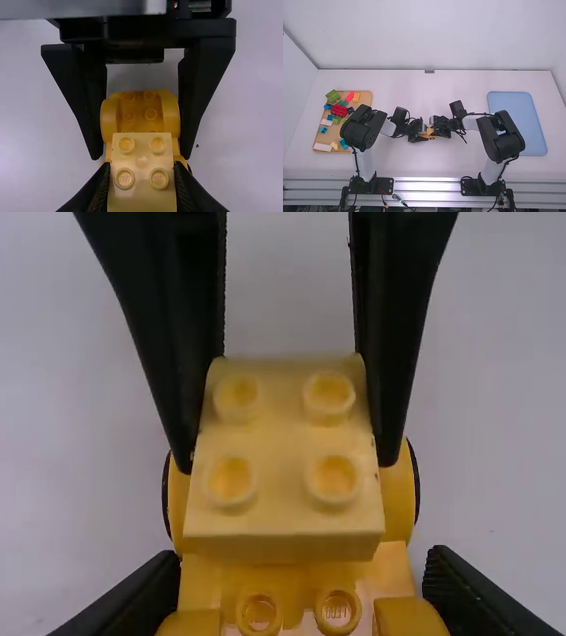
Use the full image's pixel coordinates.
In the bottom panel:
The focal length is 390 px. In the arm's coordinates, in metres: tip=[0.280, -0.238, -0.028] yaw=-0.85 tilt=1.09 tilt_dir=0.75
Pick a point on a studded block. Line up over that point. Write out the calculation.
Studded block: at (283, 485)
Where the gripper would land: (304, 570)
Gap right in the picture ≈ -0.001 m
Gap up in the picture ≈ 0.005 m
Picture right, in the arm's axes = (cos(yaw), sin(yaw)) = (cos(-0.85), sin(-0.85)) = (0.660, -0.751)
Picture up, in the arm's axes = (-sin(yaw), cos(yaw)) = (0.751, 0.660)
Move = gap right × picture right + gap up × picture up = -0.001 × (0.660, -0.751) + 0.005 × (0.751, 0.660) = (0.003, 0.004) m
Target = tip + move = (0.280, -0.238) + (0.003, 0.004) = (0.283, -0.234) m
Distance to move = √(0.003² + 0.004²) = 0.005 m
Lined up to begin with (within 0.02 m)? 0.005 < 0.02, so yes
